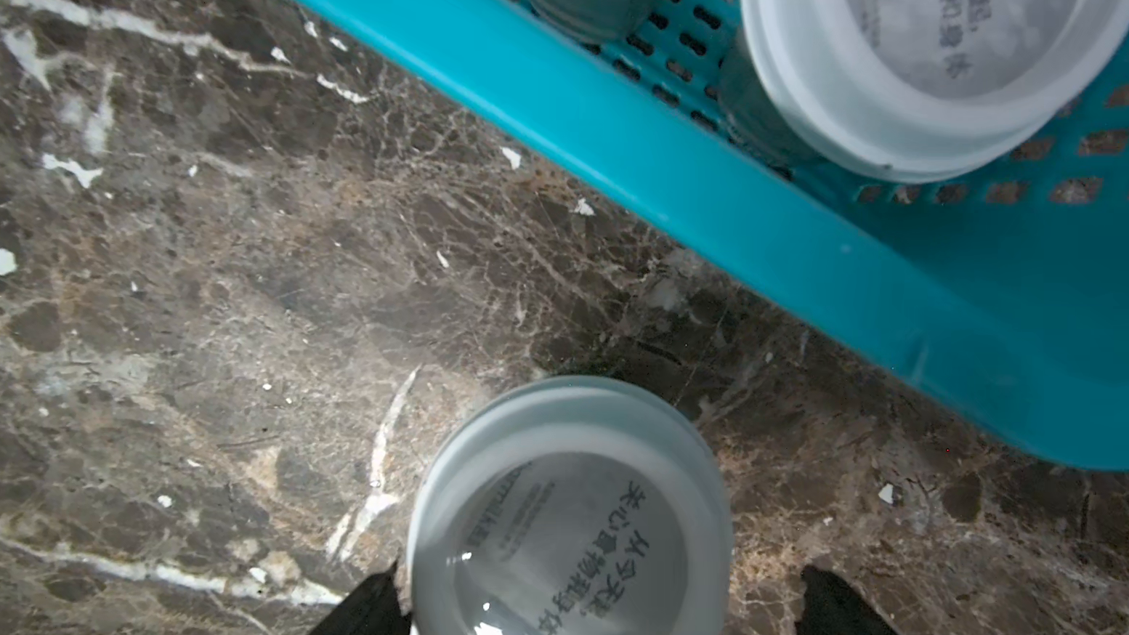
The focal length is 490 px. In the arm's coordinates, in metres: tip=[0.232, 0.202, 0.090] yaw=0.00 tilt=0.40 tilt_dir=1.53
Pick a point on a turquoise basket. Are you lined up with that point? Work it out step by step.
Turquoise basket: pixel (1074, 289)
Spot straight below the gripper: (597, 556)
Gap right in the image ~ 0.085 m
Gap up in the image ~ 0.055 m
Image right, in the arm's axes = (cos(yaw), sin(yaw)) = (cos(0.00), sin(0.00)) = (1.000, 0.000)
Image up, in the arm's axes = (-sin(yaw), cos(yaw)) = (0.000, 1.000)
Move = gap right * image right + gap up * image up = 0.085 * (1.000, 0.000) + 0.055 * (0.000, 1.000) = (0.085, 0.055) m
New position = tip + move = (0.232, 0.202) + (0.085, 0.055) = (0.317, 0.257) m
Distance to move = sqrt(0.085**2 + 0.055**2) = 0.101 m
Lined up (within 0.02 m)? 0.101 >= 0.02, so no
